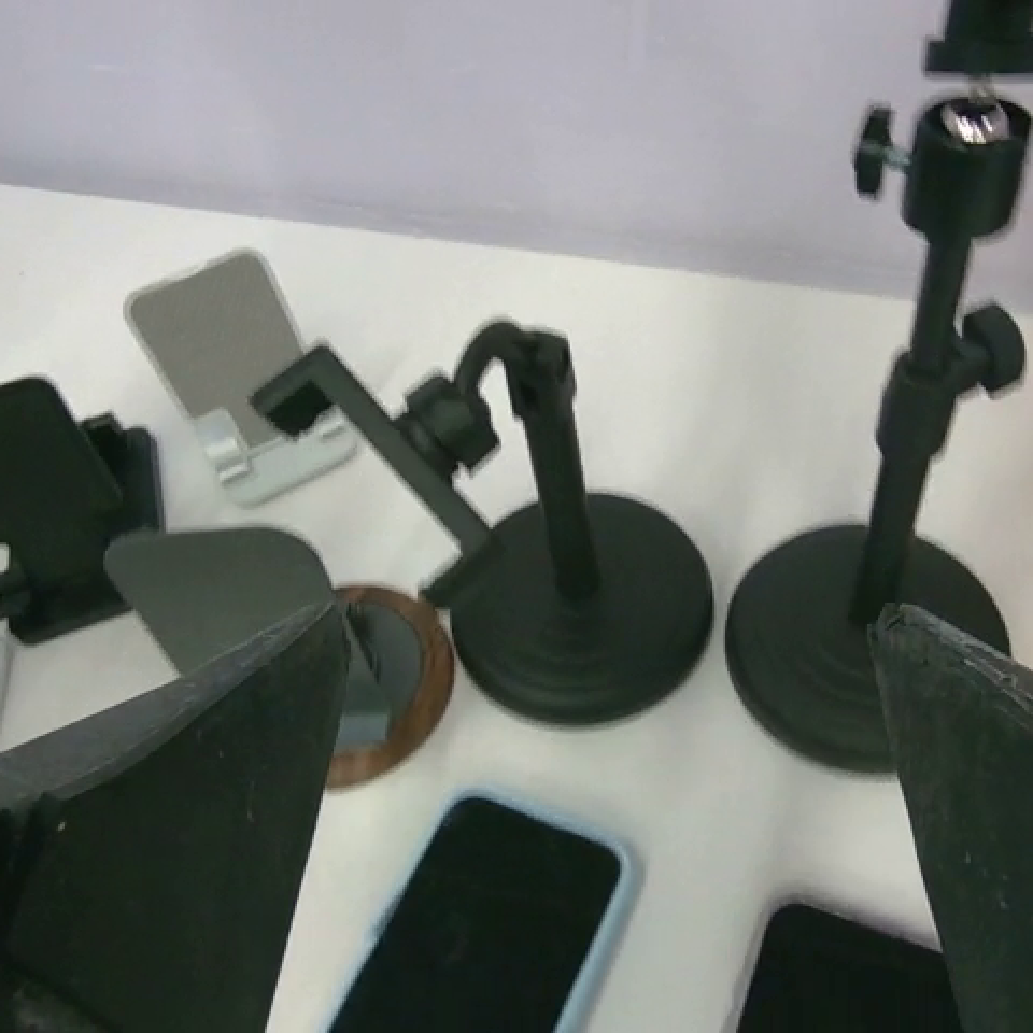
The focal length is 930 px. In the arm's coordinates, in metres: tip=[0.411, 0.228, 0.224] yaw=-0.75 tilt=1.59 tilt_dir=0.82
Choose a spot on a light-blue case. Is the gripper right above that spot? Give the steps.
Light-blue case: at (620, 902)
Where the gripper would land: (655, 972)
Offset right in the image: about -0.011 m
Offset up in the image: about 0.020 m
Image right, in the arm's axes = (cos(yaw), sin(yaw)) = (cos(-0.75), sin(-0.75)) = (0.732, -0.682)
Image up, in the arm's axes = (-sin(yaw), cos(yaw)) = (0.682, 0.732)
Move = offset right * image right + offset up * image up = -0.011 * (0.732, -0.682) + 0.020 * (0.682, 0.732) = (0.006, 0.022) m
New position = tip + move = (0.411, 0.228) + (0.006, 0.022) = (0.417, 0.250) m
Distance to move = sqrt(0.006^2 + 0.022^2) = 0.023 m
Lined up (within 0.02 m)? 0.023 >= 0.02, so no
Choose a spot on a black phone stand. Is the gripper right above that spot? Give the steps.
Black phone stand: at (31, 483)
Where the gripper would land: (655, 972)
Offset right in the image: about -0.253 m
Offset up in the image: about 0.173 m
Image right, in the arm's axes = (cos(yaw), sin(yaw)) = (cos(-0.75), sin(-0.75)) = (0.732, -0.682)
Image up, in the arm's axes = (-sin(yaw), cos(yaw)) = (0.682, 0.732)
Move = offset right * image right + offset up * image up = -0.253 * (0.732, -0.682) + 0.173 * (0.682, 0.732) = (-0.067, 0.299) m
New position = tip + move = (0.411, 0.228) + (-0.067, 0.299) = (0.344, 0.527) m
Distance to move = sqrt((-0.067)^2 + 0.299^2) = 0.306 m
Lined up (within 0.02 m)? 0.306 >= 0.02, so no
